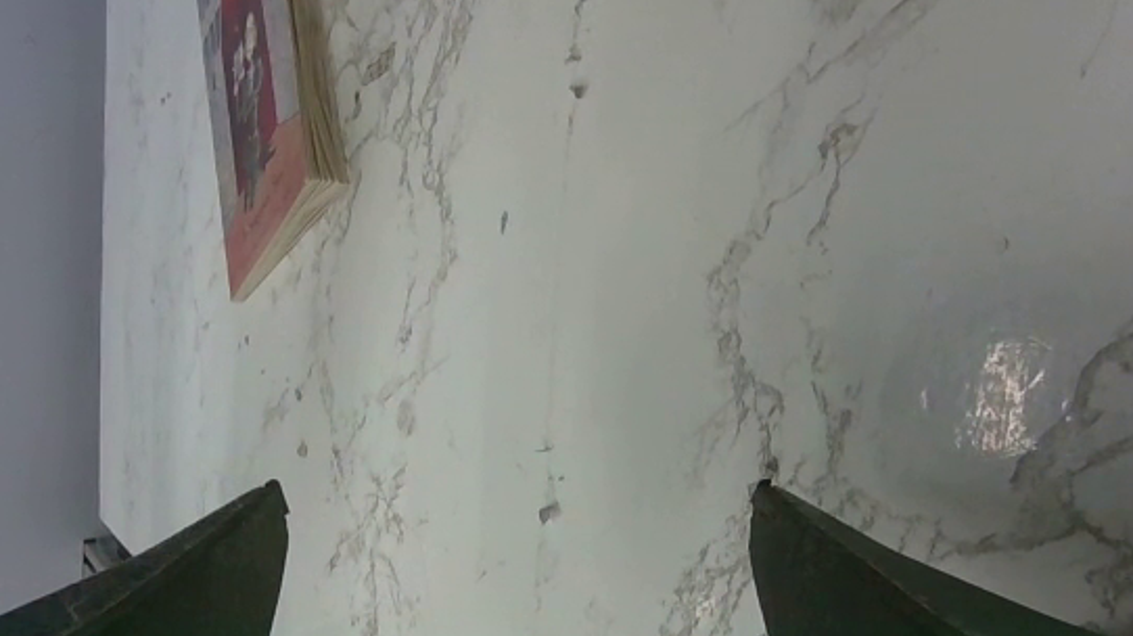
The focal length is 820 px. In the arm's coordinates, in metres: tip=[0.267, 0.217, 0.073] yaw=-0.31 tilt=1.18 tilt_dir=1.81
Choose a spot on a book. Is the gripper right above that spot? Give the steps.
Book: at (283, 170)
Going straight down, the gripper lands at: (728, 490)
Gap right in the image ≈ -0.217 m
Gap up in the image ≈ 0.127 m
Image right, in the arm's axes = (cos(yaw), sin(yaw)) = (cos(-0.31), sin(-0.31)) = (0.952, -0.305)
Image up, in the arm's axes = (-sin(yaw), cos(yaw)) = (0.305, 0.952)
Move = gap right × image right + gap up × image up = -0.217 × (0.952, -0.305) + 0.127 × (0.305, 0.952) = (-0.168, 0.187) m
Goal = tip + move = (0.267, 0.217) + (-0.168, 0.187) = (0.099, 0.404) m
Length of the move = √((-0.168)² + 0.187²) = 0.251 m
Lined up (within 0.02 m)? 0.251 ≥ 0.02, so no
